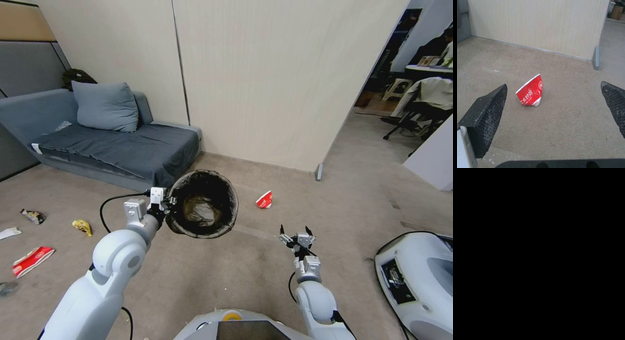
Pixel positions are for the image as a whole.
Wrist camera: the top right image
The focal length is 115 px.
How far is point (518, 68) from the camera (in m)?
0.817
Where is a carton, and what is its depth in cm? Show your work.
Position in the image: (531, 92)
Edges: (520, 102), (542, 86)
Apparent size = √((542 - 520)² + (102 - 86)²) = 27 px
Real size ≈ 13.3 cm
Distance = focal length × real size / apparent size = 115 × 13.3 / 27 = 56.6 cm
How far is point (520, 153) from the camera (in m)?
0.419
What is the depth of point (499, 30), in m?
1.106
